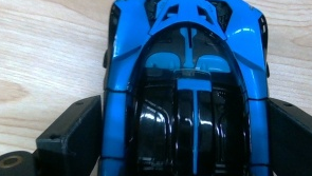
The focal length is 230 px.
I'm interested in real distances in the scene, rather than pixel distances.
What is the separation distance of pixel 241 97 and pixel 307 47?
0.225ft

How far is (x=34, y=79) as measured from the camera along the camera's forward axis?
112mm

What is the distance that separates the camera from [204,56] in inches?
3.36

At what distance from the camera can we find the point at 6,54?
0.381 feet

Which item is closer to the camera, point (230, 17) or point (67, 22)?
point (230, 17)

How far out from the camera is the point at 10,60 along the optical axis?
0.377ft

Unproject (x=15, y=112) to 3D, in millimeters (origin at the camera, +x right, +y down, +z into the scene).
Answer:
(-66, 11, 107)

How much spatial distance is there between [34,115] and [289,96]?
123mm

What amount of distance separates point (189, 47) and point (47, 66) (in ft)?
0.236

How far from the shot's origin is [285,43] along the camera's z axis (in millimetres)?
122

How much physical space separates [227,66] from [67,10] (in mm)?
91

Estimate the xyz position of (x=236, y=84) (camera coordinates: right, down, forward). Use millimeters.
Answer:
(29, -1, 82)

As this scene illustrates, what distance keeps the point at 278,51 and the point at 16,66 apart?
0.134m

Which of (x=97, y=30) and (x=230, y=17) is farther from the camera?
(x=97, y=30)

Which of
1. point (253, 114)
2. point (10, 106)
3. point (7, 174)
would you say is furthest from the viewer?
point (10, 106)

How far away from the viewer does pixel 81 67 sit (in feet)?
0.377

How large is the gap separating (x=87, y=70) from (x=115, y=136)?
0.049 m

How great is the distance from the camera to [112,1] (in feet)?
0.418

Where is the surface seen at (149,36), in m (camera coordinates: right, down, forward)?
(-0.002, -0.019, 0.086)

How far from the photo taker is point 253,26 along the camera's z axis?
0.087m

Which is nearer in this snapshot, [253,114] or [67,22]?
[253,114]

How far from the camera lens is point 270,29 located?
125 millimetres

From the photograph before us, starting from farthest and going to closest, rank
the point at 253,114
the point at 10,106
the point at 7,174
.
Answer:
1. the point at 10,106
2. the point at 253,114
3. the point at 7,174
